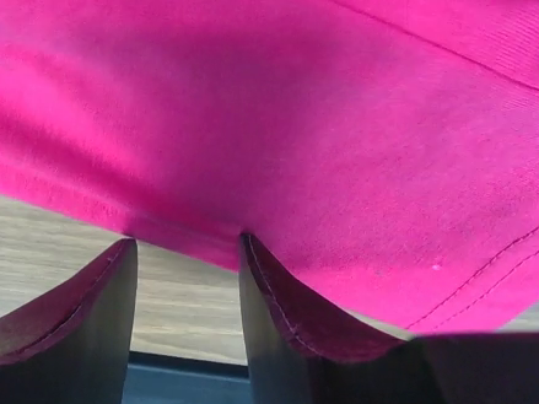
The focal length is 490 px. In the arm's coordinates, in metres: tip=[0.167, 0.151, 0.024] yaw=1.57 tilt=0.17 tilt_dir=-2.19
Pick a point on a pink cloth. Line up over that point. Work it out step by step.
Pink cloth: at (238, 47)
Going straight down, the gripper lands at: (188, 237)
Gap right in the picture ≈ 0.013 m
Gap up in the picture ≈ 0.065 m
Picture right, in the arm's axes = (cos(yaw), sin(yaw)) = (cos(1.57), sin(1.57)) = (0.001, 1.000)
Picture up, in the arm's axes = (-sin(yaw), cos(yaw)) = (-1.000, 0.001)
Move = gap right × picture right + gap up × picture up = 0.013 × (0.001, 1.000) + 0.065 × (-1.000, 0.001) = (-0.065, 0.013) m
Goal = tip + move = (0.167, 0.151) + (-0.065, 0.013) = (0.102, 0.164) m
Distance to move = √((-0.065)² + 0.013²) = 0.066 m
Already lined up (within 0.02 m)? 0.066 ≥ 0.02, so no
